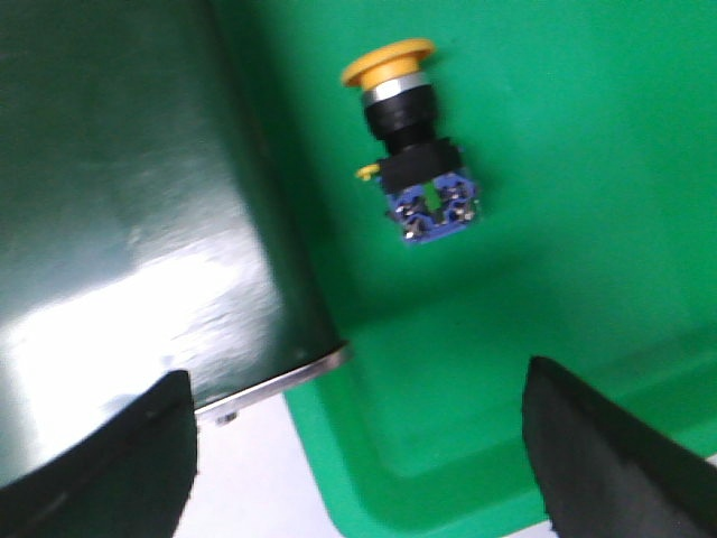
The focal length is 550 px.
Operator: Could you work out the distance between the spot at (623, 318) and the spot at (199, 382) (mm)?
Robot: Looks like 183 millimeters.
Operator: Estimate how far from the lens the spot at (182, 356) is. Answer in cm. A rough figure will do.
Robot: It's 18 centimeters away.
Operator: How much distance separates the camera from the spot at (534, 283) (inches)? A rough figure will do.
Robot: Maybe 10 inches.
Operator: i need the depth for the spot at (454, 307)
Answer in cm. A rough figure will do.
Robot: About 25 centimeters from the camera.
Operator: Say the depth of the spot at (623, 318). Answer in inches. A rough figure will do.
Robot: Depth: 10 inches.
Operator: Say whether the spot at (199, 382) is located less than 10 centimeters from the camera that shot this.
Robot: no
